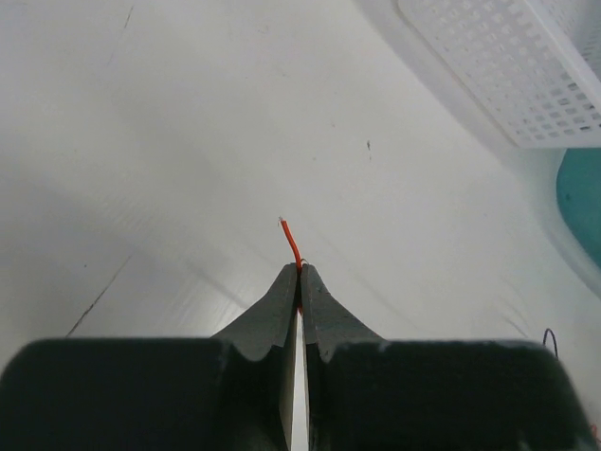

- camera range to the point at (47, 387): 3.0 centimeters.
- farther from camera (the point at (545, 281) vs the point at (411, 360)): The point at (545, 281).
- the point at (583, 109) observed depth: 27.0 centimeters.
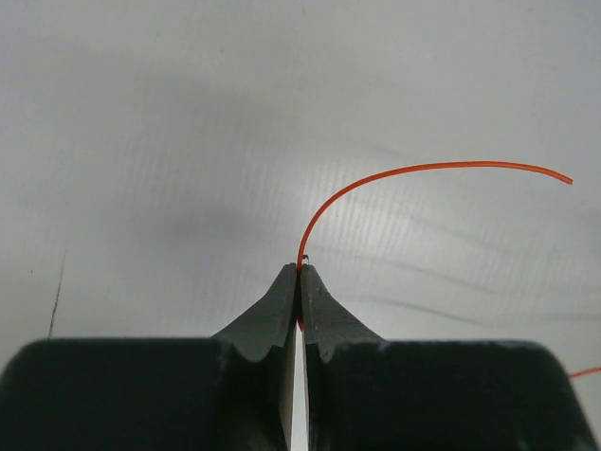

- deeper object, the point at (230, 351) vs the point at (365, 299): The point at (365, 299).
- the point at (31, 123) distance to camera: 19.6 centimeters.
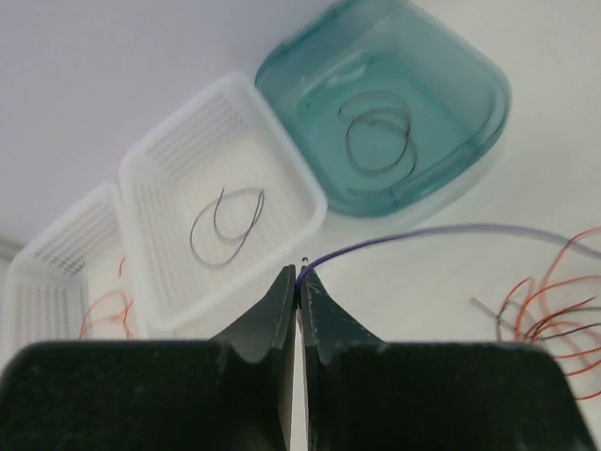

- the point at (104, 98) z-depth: 54.9 centimeters.
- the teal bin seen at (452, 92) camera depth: 49.9 centimeters.
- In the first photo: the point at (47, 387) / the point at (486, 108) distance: 38.4 centimeters.
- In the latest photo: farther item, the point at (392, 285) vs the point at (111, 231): The point at (111, 231).
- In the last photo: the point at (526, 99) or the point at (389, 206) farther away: The point at (526, 99).
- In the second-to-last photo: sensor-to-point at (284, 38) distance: 20.1 centimeters.
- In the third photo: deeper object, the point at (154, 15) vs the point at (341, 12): The point at (341, 12).
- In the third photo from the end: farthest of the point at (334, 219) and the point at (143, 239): The point at (334, 219).
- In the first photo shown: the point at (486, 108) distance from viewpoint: 34.1 centimeters.
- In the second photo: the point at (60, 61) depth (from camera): 19.3 centimeters.
